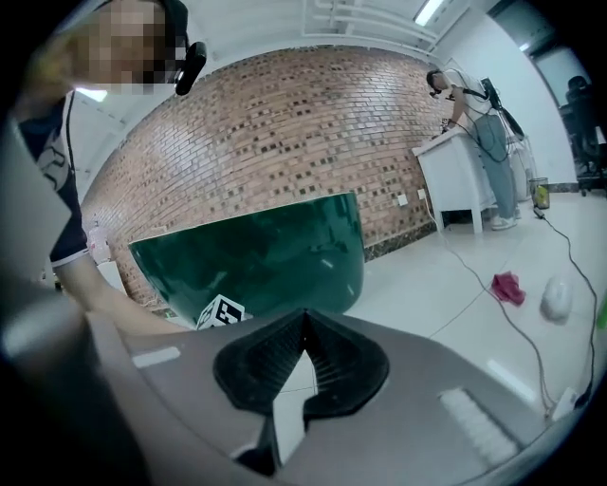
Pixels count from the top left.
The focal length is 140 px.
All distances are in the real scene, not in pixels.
The distance from the spot at x=314, y=294 to the spot at x=342, y=251 is 8 in.
The spot at x=371, y=156 and the spot at x=237, y=181 are 43 in apart.
Along the camera's viewing axis, the spot at x=237, y=181 is 40 in out.
Seen from the camera, the spot at x=266, y=158 lies at a depth of 39 in.
